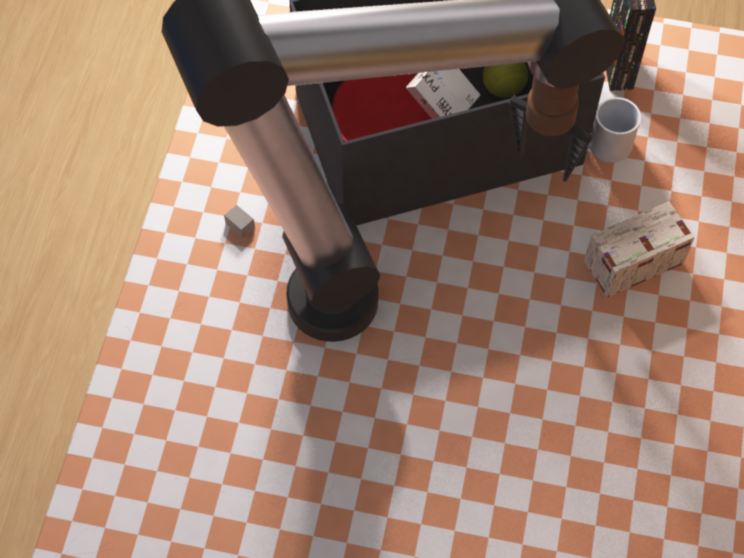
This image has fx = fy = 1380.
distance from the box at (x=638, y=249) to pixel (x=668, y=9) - 1.37 m
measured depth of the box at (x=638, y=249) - 1.94 m
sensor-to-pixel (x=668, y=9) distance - 3.15 m
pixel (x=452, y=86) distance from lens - 2.03 m
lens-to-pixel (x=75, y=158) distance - 2.95 m
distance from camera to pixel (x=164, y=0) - 3.16 m
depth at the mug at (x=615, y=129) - 2.13 m
